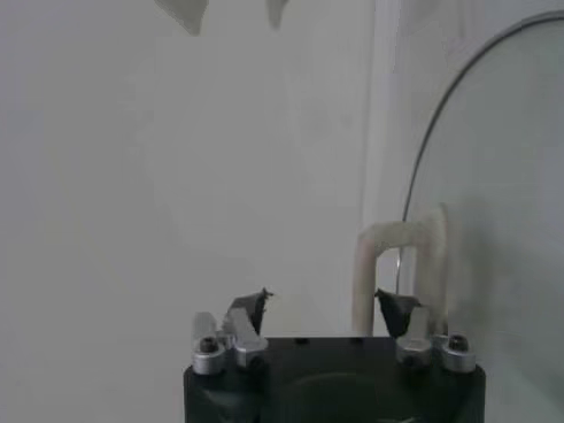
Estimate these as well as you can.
- Which lies at a shorter distance from the camera: point <380, 92> or point <342, 268>?
- point <380, 92>
- How far from the camera would you say point <77, 255> is? A rough figure will do.
- ~54 centimeters
- At what distance from the camera does point <280, 84> appear? A rough figure will do.
- ~53 centimeters
- Checking: how far is point <103, 133> from my camera right now? A rough figure will do.
- ~53 centimeters
- Work out how far point <7, 231> is from the camera's viewpoint. A rough figure will do.
- ~53 centimeters
- What's the camera depth reading for point <368, 143>? A rough figure will do.
- ~51 centimeters
- If you stretched a string from point <280, 84> straight to point <103, 133>, how long would it be? A rough figure will do.
- ~25 centimeters
